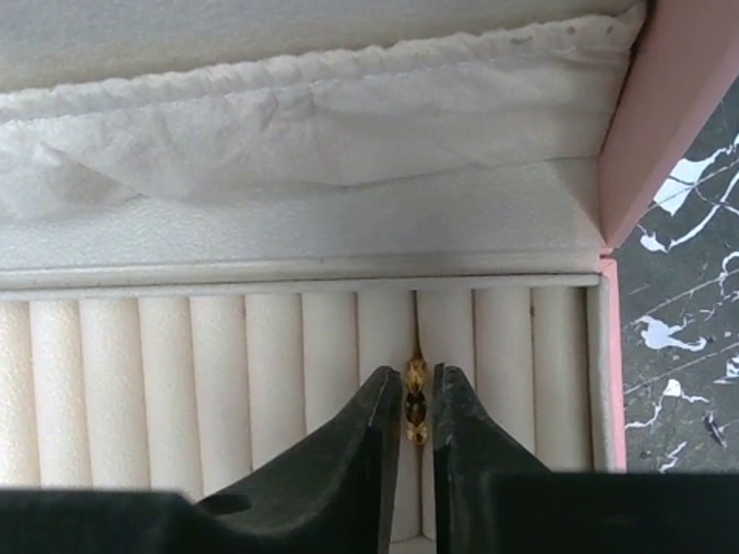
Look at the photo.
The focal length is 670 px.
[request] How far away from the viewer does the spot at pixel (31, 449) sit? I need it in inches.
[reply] 6.8 inches
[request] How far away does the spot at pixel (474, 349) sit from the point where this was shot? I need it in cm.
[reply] 15.2 centimeters
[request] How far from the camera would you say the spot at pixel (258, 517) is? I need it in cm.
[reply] 6.9 centimeters
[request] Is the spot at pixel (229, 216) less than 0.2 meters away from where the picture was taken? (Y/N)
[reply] Y
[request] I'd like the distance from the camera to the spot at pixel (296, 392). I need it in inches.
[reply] 6.3 inches
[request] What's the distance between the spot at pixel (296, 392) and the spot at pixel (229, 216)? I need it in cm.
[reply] 4.3 centimeters
